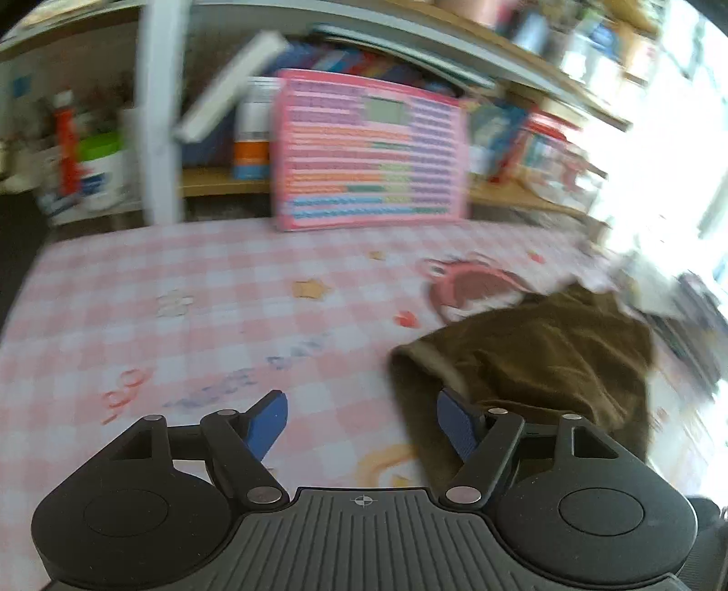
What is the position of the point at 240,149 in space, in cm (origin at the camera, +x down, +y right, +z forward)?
(-20.8, -15.7, 37.3)

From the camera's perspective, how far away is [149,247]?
333 millimetres

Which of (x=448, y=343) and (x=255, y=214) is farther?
(x=255, y=214)

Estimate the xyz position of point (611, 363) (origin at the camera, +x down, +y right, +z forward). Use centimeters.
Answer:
(5.2, 25.6, 28.2)

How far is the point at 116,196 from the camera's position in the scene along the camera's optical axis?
14.36 inches

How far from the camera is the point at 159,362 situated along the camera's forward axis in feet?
0.77

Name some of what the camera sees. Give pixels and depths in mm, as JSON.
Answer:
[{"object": "white post", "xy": [159, 114], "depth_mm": 277}]

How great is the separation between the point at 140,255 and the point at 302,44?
348 mm

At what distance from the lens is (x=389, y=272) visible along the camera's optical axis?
0.39 m

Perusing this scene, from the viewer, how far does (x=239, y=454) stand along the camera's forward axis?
7.3 cm

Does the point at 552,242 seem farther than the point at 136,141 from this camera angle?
Yes

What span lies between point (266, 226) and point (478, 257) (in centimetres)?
29.5

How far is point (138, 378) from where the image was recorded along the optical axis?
8.61 inches

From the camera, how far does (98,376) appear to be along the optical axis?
0.681 ft

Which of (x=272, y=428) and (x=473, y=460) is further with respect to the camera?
(x=272, y=428)

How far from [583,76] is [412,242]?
19.20 inches

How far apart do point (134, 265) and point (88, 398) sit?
6.68 inches

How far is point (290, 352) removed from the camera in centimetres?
27.5
